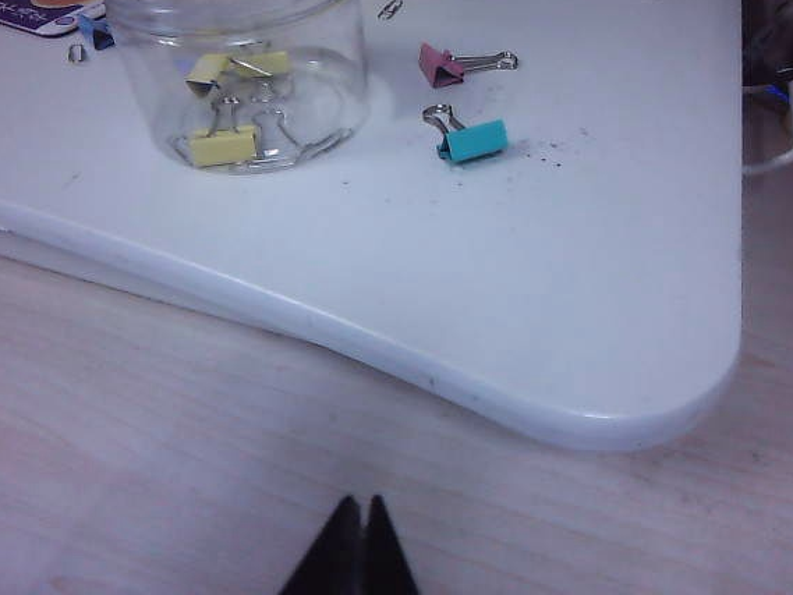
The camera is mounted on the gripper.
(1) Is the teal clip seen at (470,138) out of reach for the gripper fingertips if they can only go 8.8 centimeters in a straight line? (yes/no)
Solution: yes
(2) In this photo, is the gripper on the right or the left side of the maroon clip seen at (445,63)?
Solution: left
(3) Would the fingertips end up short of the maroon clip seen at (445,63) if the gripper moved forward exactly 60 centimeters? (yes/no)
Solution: no
